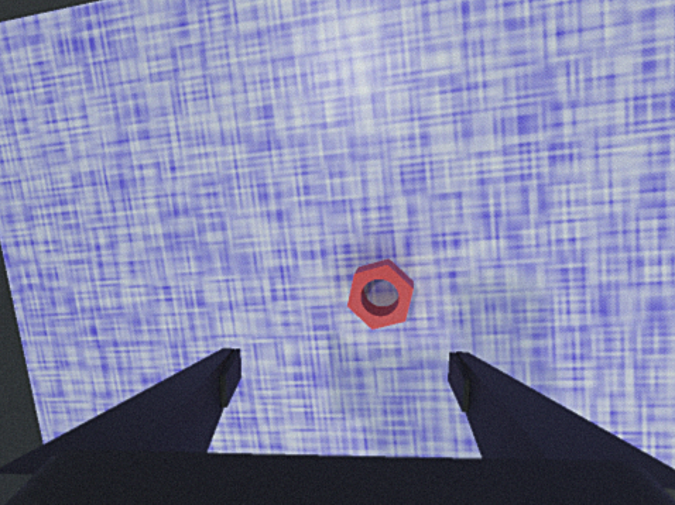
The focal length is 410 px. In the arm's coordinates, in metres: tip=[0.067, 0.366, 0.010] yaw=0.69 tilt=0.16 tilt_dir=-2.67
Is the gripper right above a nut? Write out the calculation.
Nut: pixel (374, 311)
Spot straight below the gripper: (370, 288)
Gap right in the picture: about 0.003 m
Gap up in the picture: about -0.010 m
Picture right, in the arm's axes = (cos(yaw), sin(yaw)) = (cos(0.69), sin(0.69)) = (0.771, 0.637)
Picture up, in the arm's axes = (-sin(yaw), cos(yaw)) = (-0.637, 0.771)
Move = gap right * picture right + gap up * picture up = 0.003 * (0.771, 0.637) + (-0.010) * (-0.637, 0.771) = (0.009, -0.006) m
New position = tip + move = (0.067, 0.366) + (0.009, -0.006) = (0.076, 0.360) m
Length of the move = sqrt(0.009^2 + (-0.006)^2) = 0.011 m
Lined up (within 0.02 m)? 0.011 < 0.02, so yes
